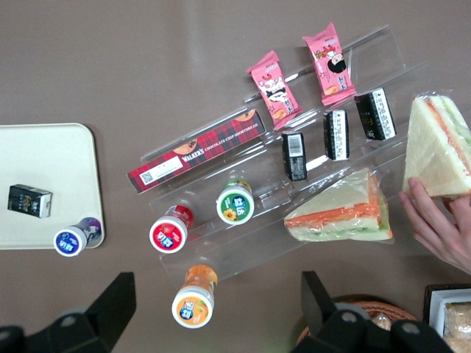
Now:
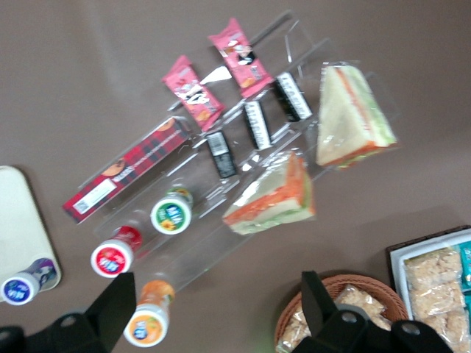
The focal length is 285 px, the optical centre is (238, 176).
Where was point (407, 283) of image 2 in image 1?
[444, 327]
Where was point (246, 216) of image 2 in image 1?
[311, 223]
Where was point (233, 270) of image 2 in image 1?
[268, 271]
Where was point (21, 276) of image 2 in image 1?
[74, 230]
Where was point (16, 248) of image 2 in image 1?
[70, 202]
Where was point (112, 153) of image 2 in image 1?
[180, 131]
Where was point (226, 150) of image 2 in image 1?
[301, 153]
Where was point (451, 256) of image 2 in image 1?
out of view
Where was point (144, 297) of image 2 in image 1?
[192, 279]
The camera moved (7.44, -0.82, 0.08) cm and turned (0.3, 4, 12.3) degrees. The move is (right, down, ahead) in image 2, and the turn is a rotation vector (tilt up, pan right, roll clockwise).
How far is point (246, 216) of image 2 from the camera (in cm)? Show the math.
Match in image 1: (311, 223)
Lens distortion: small
Corrected for the turn = (311, 223) rotated by (-0.3, -4, -12.3) degrees = (299, 209)
Shift in x = 299 - 246 = 53 px
Pixels from centre = 299 - 238 = 61 px
Depth = (focal length · move right - pixels from centre · move ahead) / shift = (285 · 7.44 - 61 · 0.08) / 53 = (2120.4 - 4.88) / 53 = 2115.52 / 53 = 39.9 cm
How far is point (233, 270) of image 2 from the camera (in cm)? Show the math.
Match in image 1: (268, 271)
Lens distortion: small
Corrected for the turn = (268, 271) rotated by (-0.3, -4, -12.3) degrees = (268, 266)
Shift in x = 268 - 233 = 35 px
Pixels from centre = 268 - 238 = 30 px
Depth = (focal length · move right - pixels from centre · move ahead) / shift = (285 · 7.44 - 30 · 0.08) / 35 = (2120.4 - 2.4) / 35 = 2118 / 35 = 60.5 cm
